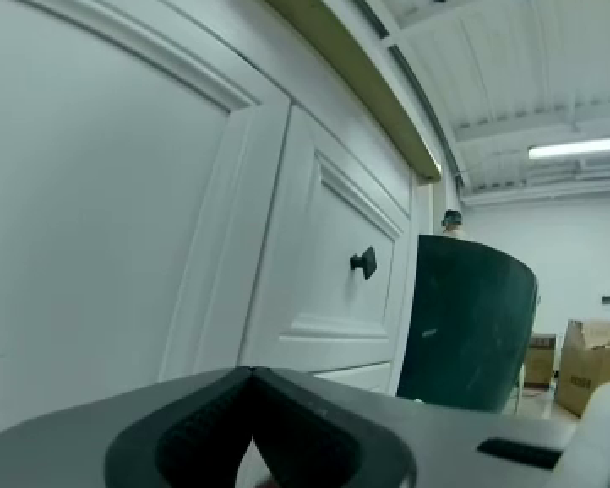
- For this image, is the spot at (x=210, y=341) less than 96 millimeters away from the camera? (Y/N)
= N
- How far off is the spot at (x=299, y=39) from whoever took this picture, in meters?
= 0.223
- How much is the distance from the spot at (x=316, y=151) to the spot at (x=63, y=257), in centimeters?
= 20.4
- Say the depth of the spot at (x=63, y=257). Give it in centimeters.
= 8.2
